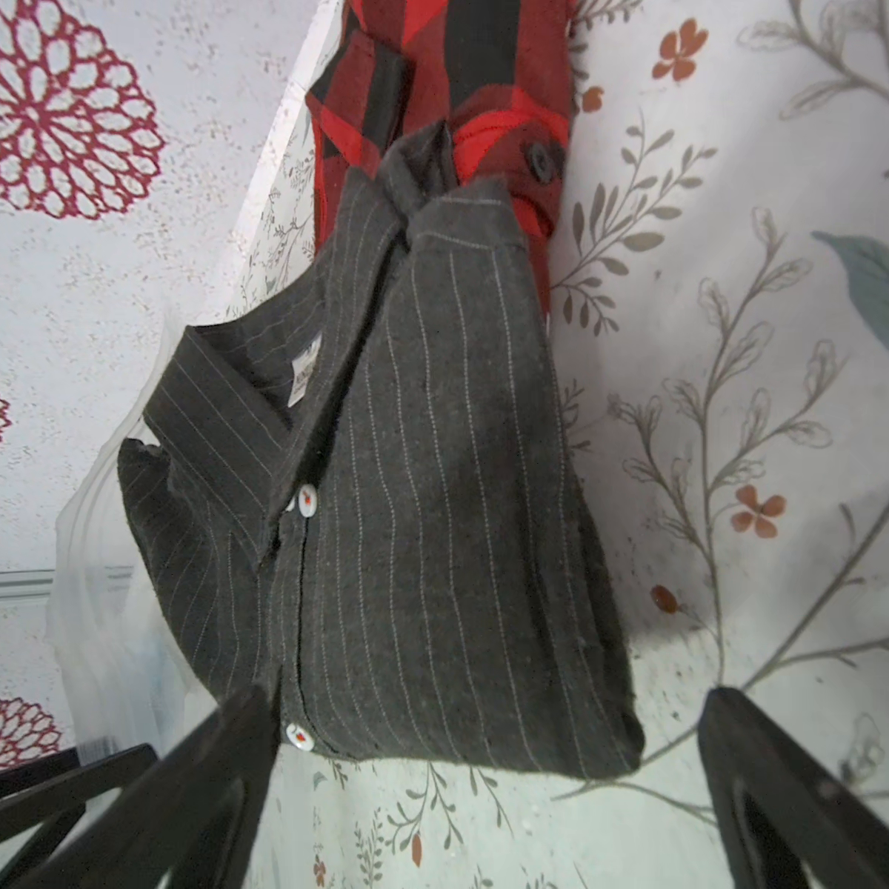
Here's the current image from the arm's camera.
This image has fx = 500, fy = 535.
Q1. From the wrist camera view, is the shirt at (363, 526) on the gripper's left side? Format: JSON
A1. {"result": true}

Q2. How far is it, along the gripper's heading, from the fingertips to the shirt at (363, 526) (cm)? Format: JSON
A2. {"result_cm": 6}

